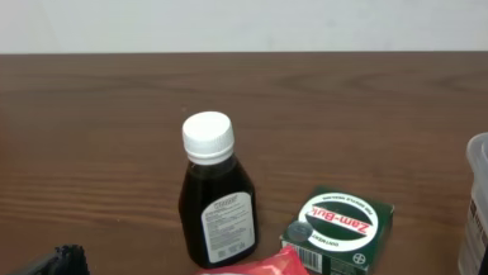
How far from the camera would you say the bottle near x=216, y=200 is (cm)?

Approximately 26 centimeters.

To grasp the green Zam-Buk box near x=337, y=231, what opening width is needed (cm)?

Approximately 6 centimeters.

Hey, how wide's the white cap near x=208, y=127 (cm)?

Approximately 3 centimeters.

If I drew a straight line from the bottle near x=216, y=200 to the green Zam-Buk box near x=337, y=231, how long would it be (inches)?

Approximately 3 inches.

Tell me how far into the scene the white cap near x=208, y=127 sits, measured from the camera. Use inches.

Approximately 10 inches.

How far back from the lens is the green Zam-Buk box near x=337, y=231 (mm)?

Approximately 283 millimeters.

